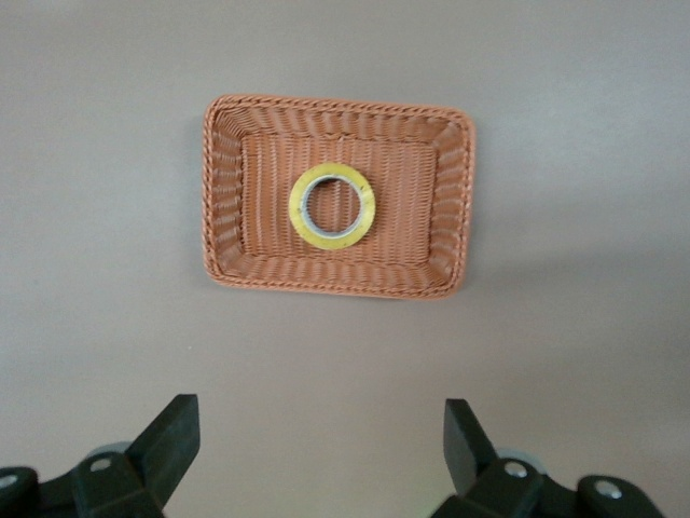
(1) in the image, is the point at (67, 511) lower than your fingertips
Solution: yes
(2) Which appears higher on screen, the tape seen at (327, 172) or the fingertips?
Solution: the tape seen at (327, 172)
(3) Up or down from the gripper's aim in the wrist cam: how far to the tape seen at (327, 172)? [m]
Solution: up 0.147
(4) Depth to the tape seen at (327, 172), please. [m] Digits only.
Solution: 0.543
